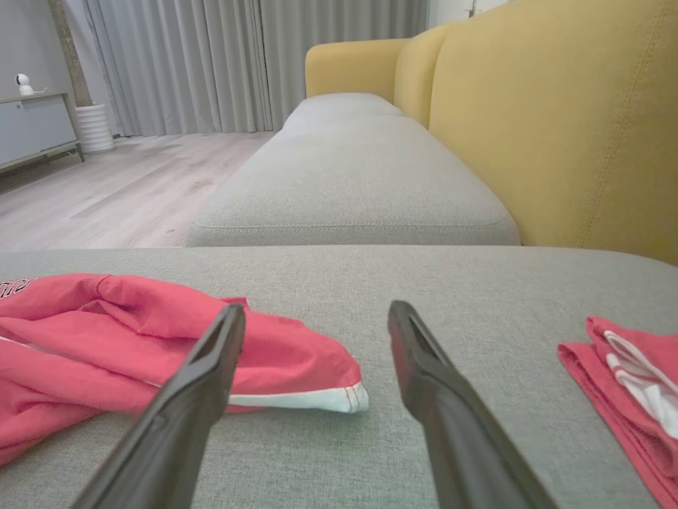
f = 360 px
- Report the depth value at the white ribbed cylinder at (94, 127). (in m)
= 2.81
- Report the depth value at the yellow backrest at (609, 125). (in m)
= 0.47
- Report the depth value at the pale wood floor at (100, 190). (in m)
= 1.94
- Report the depth value at the spot at (123, 96). (in m)
= 3.39
- Report the depth value at the spot at (221, 155). (in m)
= 2.63
- Report the depth value at the spot at (253, 238). (in m)
= 0.56
- Estimate how far the spot at (253, 238) lies from the spot at (442, 225) in the physical scene. (in m)
= 0.29
